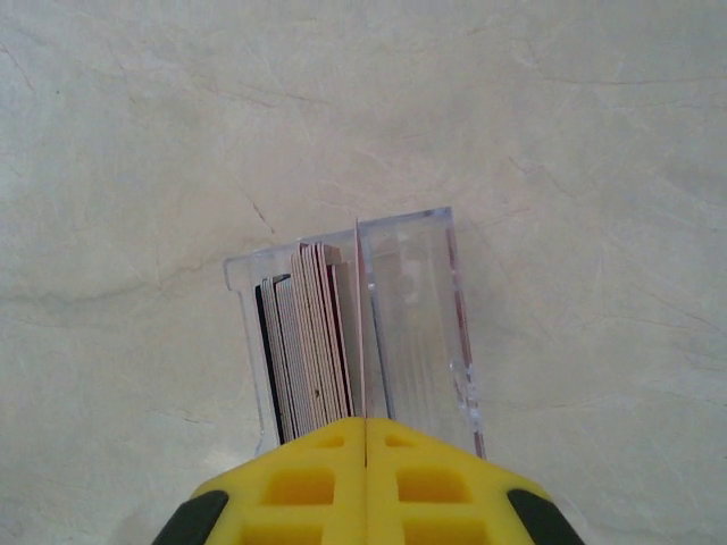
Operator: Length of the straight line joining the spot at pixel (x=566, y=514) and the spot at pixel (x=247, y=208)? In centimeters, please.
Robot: 20.6 cm
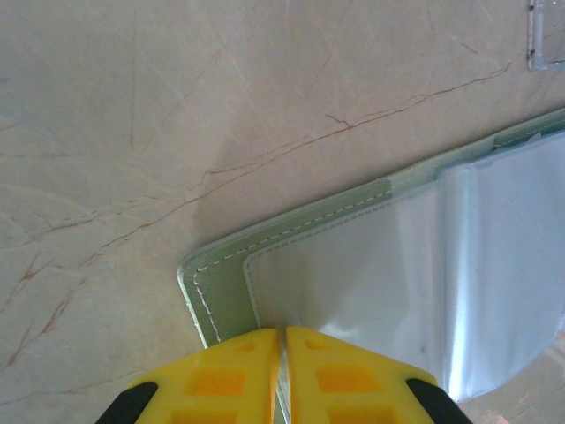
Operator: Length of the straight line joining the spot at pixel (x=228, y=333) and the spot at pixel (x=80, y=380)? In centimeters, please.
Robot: 3.4 cm
